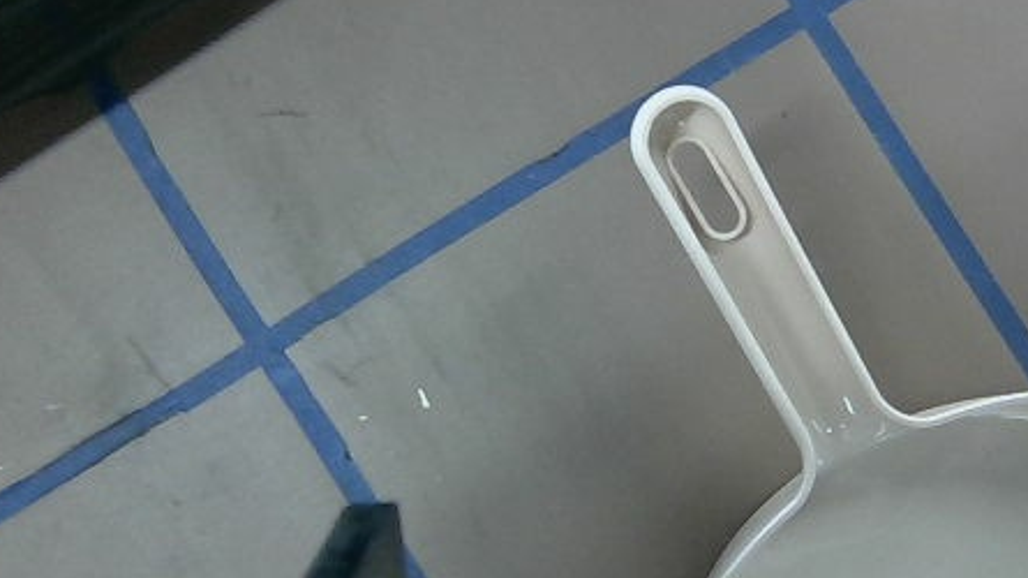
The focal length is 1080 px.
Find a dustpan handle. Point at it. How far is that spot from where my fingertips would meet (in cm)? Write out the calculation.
Where the fingertips would meet: pixel (726, 506), depth ≈ 15.9 cm
Dustpan handle: pixel (701, 167), depth ≈ 40.3 cm
Forward = object depth - fingertip depth = 40.3 - 15.9 = 24.4 cm
Right of the fingertips ≈ 0.8 cm
Down from the fingertips ≈ -6.7 cm
Straight-line distance = √(forward² + right² + down²) = √(24.4² + 0.8² + (-6.7)²) = 25.3 cm
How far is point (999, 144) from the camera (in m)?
0.405
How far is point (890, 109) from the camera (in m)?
0.405
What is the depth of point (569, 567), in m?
0.395
